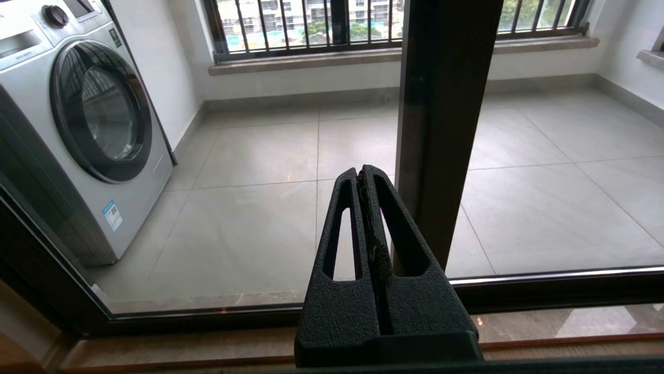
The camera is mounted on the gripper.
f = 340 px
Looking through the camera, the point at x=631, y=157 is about 1.59 metres away.
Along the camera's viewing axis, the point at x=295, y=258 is 1.25 metres out.
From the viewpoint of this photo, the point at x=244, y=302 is 1.05 metres away.
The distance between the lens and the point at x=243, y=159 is 1.74 metres.
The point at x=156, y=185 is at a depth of 1.49 metres.
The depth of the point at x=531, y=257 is 1.20 metres.
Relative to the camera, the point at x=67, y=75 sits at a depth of 1.01 metres.
